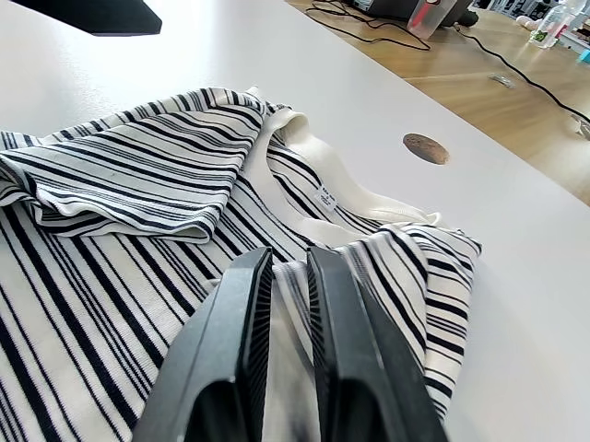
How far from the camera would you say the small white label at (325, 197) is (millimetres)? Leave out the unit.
189
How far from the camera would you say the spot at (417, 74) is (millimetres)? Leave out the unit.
435
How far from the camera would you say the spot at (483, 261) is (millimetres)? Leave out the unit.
199
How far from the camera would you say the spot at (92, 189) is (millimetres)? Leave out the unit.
141
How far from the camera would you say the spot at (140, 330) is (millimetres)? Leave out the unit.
115
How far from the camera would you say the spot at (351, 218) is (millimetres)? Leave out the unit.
185
